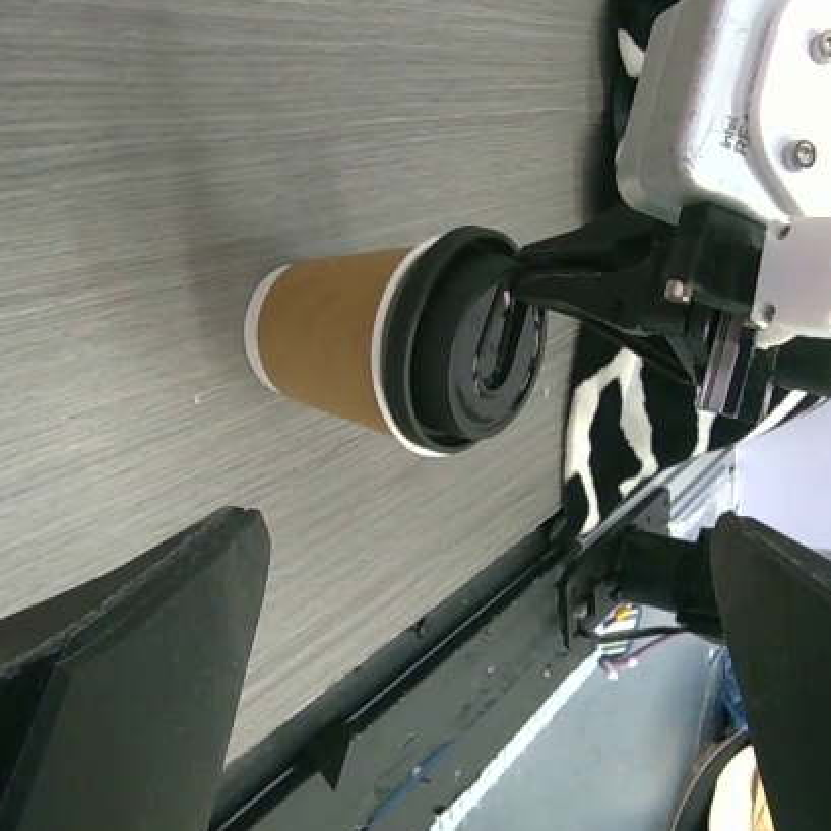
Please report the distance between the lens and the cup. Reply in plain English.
30.3 cm from the camera.

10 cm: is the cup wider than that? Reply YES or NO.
NO

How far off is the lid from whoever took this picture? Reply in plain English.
Close to 28.2 cm.

